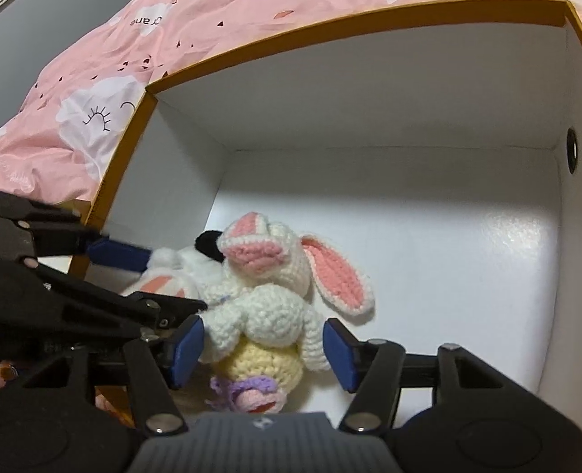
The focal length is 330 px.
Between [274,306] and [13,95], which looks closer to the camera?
[274,306]

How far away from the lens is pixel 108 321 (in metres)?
0.110

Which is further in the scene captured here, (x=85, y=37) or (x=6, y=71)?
(x=6, y=71)

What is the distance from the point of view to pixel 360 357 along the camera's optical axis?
0.100 meters

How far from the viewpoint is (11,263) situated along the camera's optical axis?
10.3 centimetres

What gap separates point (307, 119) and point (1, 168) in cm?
49.2

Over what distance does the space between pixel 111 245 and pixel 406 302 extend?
0.588ft

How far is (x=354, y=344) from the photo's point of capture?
0.105m

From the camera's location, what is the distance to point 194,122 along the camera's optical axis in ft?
0.936

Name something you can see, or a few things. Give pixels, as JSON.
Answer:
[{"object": "black pompom", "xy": [209, 245]}]

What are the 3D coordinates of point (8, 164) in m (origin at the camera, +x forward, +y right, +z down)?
(0.400, -0.454, -0.123)

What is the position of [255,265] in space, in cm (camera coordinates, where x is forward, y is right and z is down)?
(16.0, -1.7, 1.4)

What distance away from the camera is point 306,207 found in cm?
25.8

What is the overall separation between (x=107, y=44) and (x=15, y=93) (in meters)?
0.989

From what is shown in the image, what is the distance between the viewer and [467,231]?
0.613 ft

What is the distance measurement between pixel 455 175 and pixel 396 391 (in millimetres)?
174

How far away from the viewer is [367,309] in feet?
0.627

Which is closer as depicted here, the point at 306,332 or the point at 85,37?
the point at 306,332
